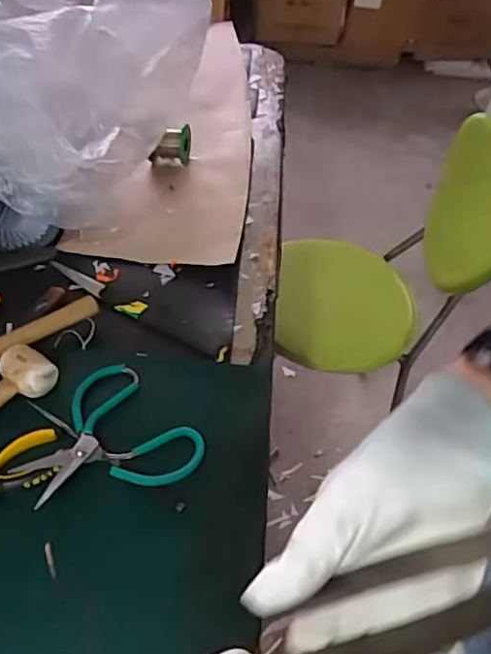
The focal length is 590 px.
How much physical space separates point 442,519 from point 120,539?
33.9cm

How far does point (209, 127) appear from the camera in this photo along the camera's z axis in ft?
3.46

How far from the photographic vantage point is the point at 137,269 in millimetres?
791

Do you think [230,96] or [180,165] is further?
[230,96]

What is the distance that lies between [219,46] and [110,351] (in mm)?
839

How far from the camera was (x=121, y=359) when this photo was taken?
673mm

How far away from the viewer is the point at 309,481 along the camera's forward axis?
4.742ft

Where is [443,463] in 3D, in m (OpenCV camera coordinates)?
(0.093, 0.065, 0.286)

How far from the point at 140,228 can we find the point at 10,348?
0.966ft

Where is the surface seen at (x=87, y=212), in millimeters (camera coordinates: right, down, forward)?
(-194, -138, 711)

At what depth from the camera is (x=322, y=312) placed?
1208 mm

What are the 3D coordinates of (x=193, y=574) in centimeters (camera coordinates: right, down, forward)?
(-4.9, 22.6, 52.7)

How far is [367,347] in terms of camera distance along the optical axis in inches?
46.74

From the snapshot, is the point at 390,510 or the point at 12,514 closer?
the point at 390,510

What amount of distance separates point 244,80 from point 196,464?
85.0 centimetres

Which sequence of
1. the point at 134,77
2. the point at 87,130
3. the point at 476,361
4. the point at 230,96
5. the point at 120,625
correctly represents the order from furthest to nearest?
the point at 230,96
the point at 134,77
the point at 87,130
the point at 120,625
the point at 476,361

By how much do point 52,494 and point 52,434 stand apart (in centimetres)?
6.9

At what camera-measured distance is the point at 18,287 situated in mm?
748

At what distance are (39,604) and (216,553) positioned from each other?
6.35 inches

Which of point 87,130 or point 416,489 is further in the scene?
point 87,130

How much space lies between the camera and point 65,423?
0.60 meters

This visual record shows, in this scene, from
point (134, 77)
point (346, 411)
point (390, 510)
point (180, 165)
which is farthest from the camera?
point (346, 411)

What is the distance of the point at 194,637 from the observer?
49.7cm
